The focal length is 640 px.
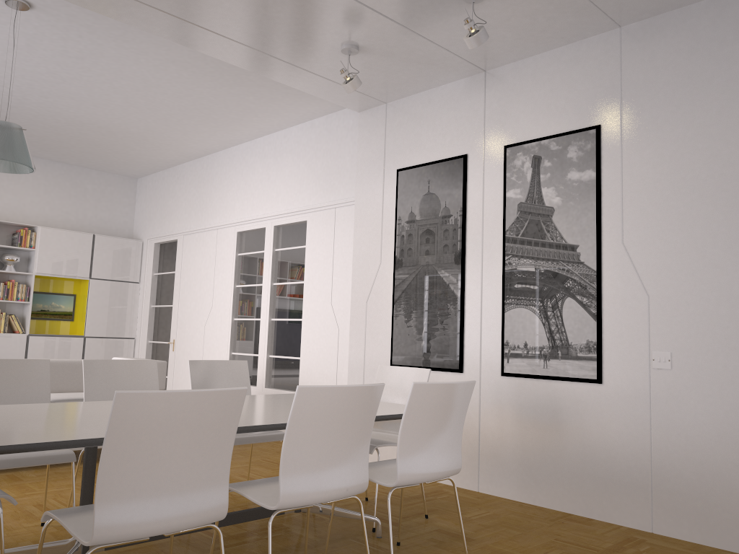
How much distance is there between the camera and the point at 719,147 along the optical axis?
3.89 metres

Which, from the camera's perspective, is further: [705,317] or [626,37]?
[626,37]

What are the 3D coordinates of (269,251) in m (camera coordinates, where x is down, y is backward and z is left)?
(-0.14, -7.37, 1.15)

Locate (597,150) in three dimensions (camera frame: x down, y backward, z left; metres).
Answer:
(-0.79, -4.45, -1.58)

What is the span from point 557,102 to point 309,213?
3.06 m

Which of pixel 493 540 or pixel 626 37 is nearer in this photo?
pixel 493 540

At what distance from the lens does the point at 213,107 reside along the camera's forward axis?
6788mm

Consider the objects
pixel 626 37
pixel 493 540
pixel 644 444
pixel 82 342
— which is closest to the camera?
pixel 493 540

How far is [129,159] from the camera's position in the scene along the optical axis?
9.00m

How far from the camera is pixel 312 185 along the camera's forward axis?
6.94 metres

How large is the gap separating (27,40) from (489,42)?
382cm

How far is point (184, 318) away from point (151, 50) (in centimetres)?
407

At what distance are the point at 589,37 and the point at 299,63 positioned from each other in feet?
7.32

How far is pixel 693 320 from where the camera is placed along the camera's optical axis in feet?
12.7

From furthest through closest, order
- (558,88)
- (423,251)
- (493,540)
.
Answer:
1. (423,251)
2. (558,88)
3. (493,540)

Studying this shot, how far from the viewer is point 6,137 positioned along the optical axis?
451cm

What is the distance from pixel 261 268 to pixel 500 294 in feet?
11.4

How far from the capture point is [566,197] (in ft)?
15.0

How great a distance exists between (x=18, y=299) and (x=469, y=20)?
7246mm

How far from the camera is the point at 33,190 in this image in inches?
355

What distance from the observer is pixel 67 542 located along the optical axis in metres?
2.80

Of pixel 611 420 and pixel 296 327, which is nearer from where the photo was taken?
pixel 611 420

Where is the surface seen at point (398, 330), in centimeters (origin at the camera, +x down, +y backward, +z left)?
(58, -557, -25)
